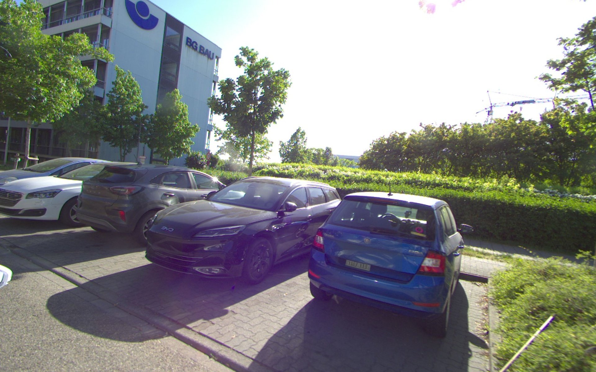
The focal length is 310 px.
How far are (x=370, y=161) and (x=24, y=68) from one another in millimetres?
25005

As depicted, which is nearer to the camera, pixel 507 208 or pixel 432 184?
pixel 507 208

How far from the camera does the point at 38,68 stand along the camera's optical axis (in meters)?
10.7

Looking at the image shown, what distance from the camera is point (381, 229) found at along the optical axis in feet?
10.8

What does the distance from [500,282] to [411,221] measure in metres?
2.92

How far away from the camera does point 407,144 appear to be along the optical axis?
2571 centimetres

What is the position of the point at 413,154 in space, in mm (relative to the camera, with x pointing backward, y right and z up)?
(-24541, 9098, 3106)

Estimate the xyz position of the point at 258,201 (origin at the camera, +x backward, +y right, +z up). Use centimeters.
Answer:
(-660, -89, -14)

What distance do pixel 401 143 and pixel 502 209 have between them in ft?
59.9

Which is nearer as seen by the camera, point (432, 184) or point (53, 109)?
point (53, 109)

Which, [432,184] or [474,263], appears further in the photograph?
[432,184]

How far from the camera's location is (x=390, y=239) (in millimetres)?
3192

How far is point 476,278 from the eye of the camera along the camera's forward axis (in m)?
5.74

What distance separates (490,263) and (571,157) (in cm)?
1984

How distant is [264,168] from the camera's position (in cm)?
2186

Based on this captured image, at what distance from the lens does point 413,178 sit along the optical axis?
16290 mm

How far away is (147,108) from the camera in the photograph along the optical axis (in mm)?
36360

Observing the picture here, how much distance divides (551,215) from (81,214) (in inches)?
506

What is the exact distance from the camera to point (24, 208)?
20.4 feet

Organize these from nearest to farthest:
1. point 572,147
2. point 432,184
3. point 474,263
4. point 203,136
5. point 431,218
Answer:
point 431,218 → point 474,263 → point 432,184 → point 572,147 → point 203,136

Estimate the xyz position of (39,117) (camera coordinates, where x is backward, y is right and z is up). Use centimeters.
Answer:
(-1156, -979, 281)

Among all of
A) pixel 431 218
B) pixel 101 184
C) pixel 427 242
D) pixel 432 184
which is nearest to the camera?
pixel 427 242

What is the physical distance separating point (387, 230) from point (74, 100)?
14.6 m
